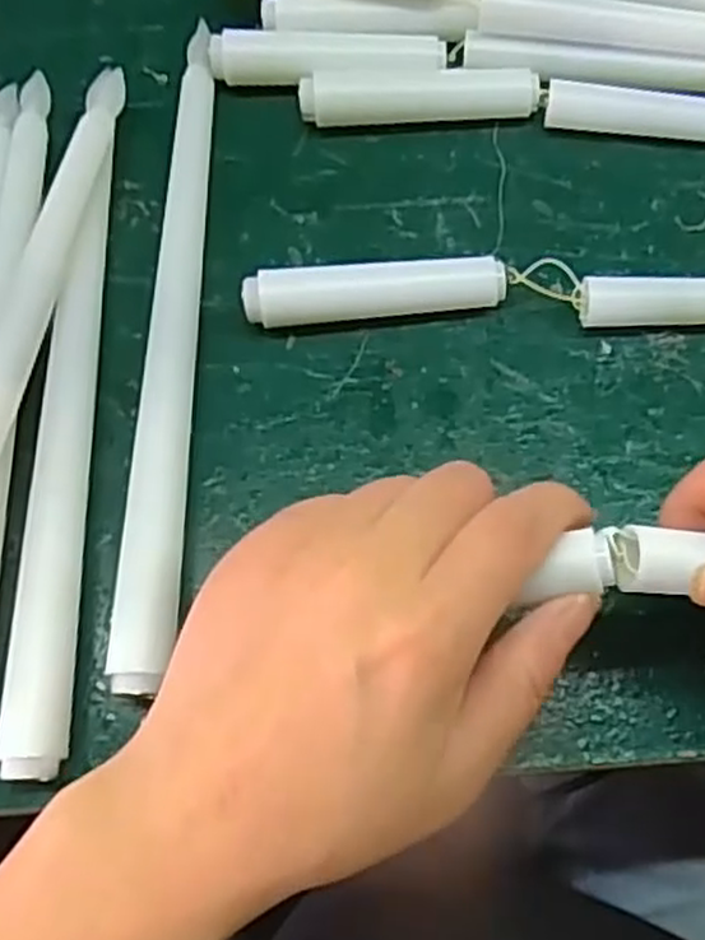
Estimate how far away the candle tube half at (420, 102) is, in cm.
33.6
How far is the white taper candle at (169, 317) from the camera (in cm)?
30.8
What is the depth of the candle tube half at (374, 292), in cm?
31.1
